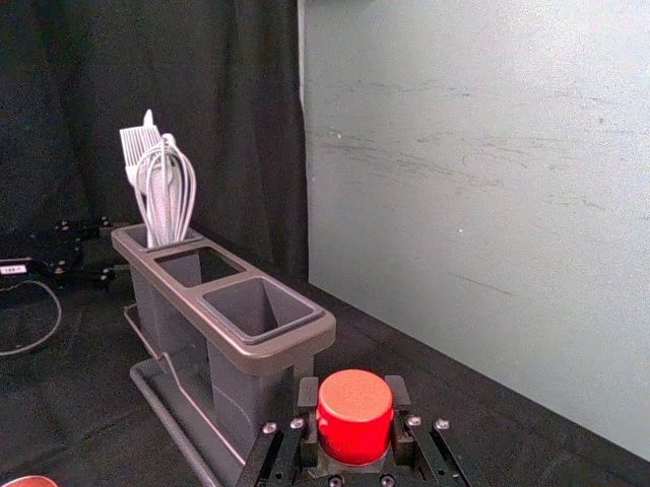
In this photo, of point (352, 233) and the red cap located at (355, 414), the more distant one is point (352, 233).
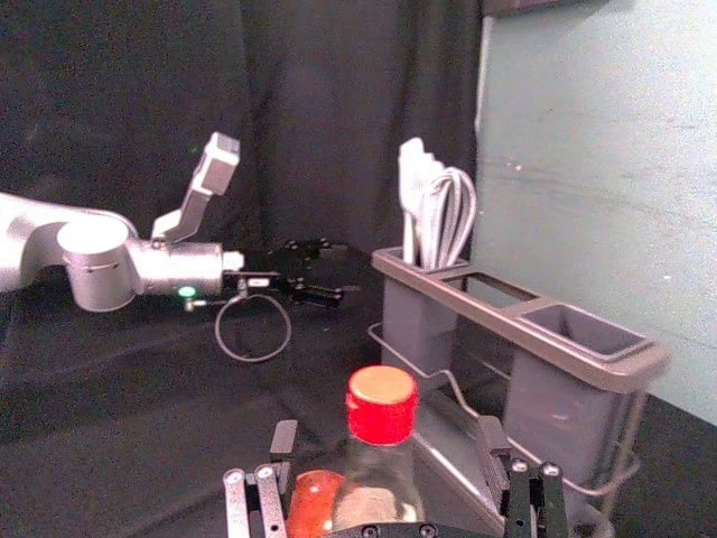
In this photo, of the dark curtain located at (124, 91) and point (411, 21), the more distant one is point (411, 21).
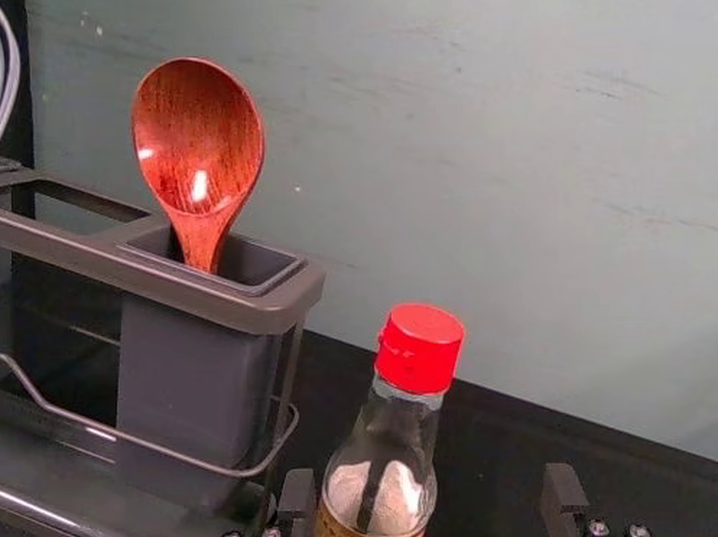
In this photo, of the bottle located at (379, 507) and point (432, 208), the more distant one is point (432, 208).
